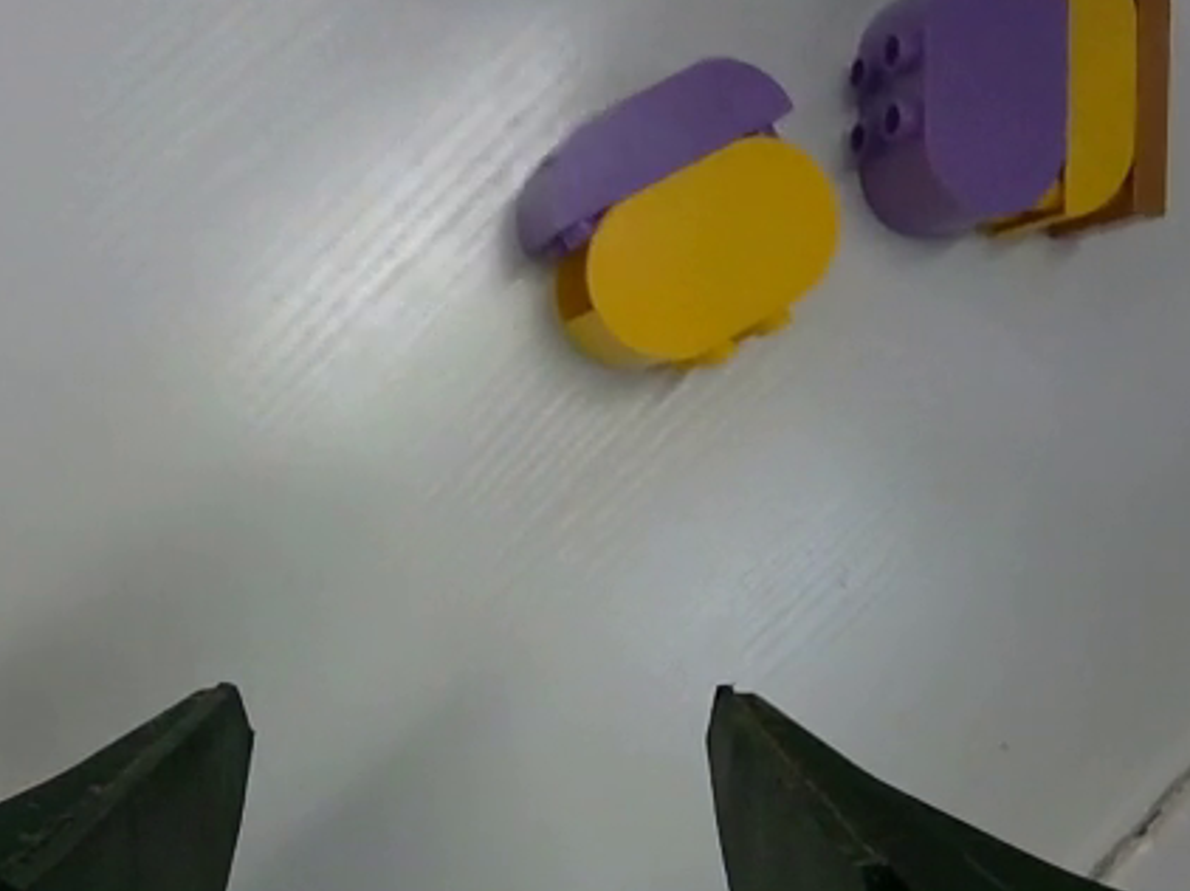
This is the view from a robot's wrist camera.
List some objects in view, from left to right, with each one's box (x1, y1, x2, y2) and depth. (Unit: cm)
purple plastic block: [516, 56, 792, 257], 24.4 cm
yellow plastic block: [556, 138, 838, 369], 24.8 cm

